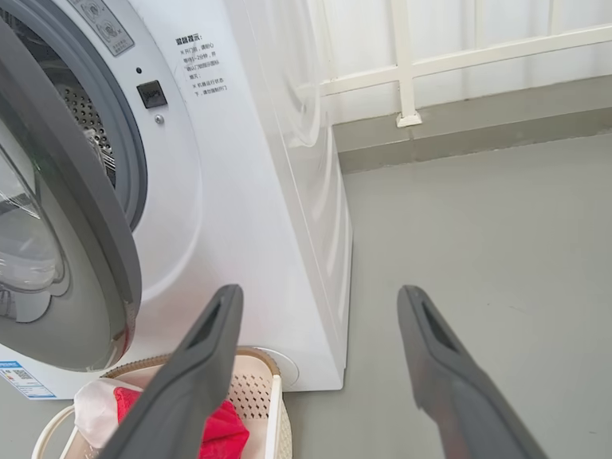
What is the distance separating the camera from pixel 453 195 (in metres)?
1.038

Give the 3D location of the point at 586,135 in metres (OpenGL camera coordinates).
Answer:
(0.810, 0.273, -1.137)

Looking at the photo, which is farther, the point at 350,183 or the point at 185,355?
the point at 350,183

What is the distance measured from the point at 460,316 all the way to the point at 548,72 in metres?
1.068

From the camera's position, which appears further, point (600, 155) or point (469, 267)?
point (600, 155)

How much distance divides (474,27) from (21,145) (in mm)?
1349

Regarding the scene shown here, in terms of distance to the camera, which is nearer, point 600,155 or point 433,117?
point 600,155

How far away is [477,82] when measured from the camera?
137.1 centimetres

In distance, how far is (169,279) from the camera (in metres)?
0.495

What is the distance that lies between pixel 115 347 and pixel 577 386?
59.8cm

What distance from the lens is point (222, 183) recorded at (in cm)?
40.9

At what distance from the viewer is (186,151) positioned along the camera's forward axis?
0.414 metres

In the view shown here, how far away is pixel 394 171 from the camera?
1.251 metres

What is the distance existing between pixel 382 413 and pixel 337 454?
8.9 centimetres

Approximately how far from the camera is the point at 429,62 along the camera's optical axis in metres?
1.264

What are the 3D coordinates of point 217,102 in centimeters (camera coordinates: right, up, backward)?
(-8.1, 11.5, -36.4)

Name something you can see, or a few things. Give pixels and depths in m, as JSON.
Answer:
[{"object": "white railing", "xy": [555, 30], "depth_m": 1.203}, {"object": "grey kerb", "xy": [555, 118], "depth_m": 1.127}]

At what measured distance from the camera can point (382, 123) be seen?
137.1 cm
